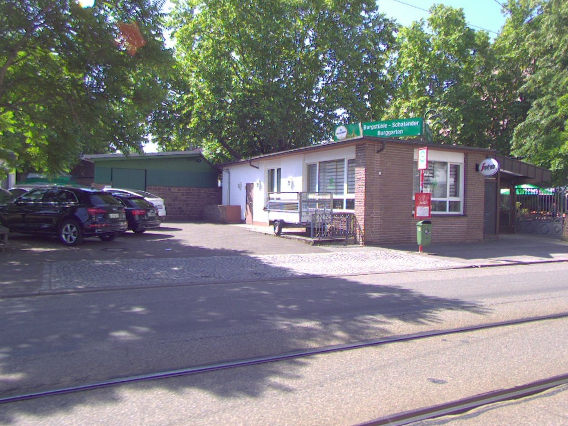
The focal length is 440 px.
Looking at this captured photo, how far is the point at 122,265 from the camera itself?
9040mm

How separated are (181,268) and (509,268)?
24.8 feet

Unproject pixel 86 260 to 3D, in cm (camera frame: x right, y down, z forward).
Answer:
(-428, 98, 919)

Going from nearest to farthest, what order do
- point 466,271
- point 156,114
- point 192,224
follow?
point 466,271, point 192,224, point 156,114

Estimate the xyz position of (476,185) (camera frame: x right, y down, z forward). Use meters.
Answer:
(7.30, -1.01, 17.38)

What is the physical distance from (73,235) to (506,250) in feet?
42.4

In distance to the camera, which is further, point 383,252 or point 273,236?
point 273,236

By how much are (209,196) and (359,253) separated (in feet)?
52.1

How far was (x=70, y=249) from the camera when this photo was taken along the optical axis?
10.4 metres

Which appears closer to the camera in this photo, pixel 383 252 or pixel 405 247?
pixel 383 252

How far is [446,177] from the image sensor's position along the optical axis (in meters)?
17.0

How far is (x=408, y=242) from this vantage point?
15.0m

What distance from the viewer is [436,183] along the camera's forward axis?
669 inches

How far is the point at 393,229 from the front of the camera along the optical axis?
1539cm

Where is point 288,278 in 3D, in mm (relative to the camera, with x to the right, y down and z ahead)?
(66, 1201, 8471)

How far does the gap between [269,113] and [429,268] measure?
14.3 m

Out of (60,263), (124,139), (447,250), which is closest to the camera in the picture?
(60,263)

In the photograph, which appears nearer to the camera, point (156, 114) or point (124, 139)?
point (124, 139)

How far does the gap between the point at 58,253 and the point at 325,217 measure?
8.65 meters

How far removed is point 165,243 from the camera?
12.3 metres

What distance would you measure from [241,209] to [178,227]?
6.45m

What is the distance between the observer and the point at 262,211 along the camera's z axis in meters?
21.0

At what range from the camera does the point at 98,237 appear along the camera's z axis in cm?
1307
